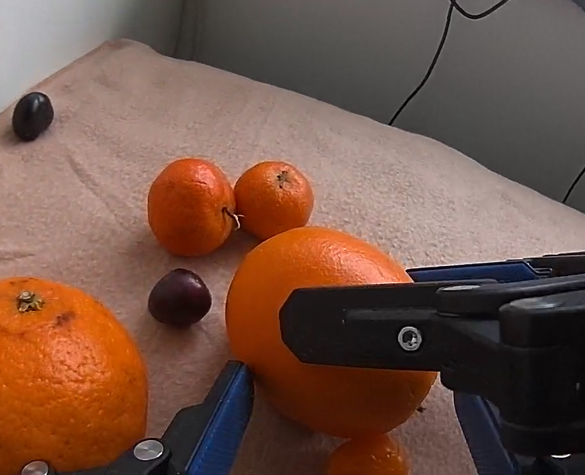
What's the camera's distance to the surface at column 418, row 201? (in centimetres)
24.0 centimetres from the camera.
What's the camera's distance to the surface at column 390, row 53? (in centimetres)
37.9 centimetres from the camera.
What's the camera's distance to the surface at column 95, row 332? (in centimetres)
10.3 centimetres from the camera.
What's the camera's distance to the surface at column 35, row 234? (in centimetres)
16.4 centimetres from the camera.
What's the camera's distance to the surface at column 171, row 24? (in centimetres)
39.5 centimetres from the camera.
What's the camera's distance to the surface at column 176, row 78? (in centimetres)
27.1 centimetres from the camera.
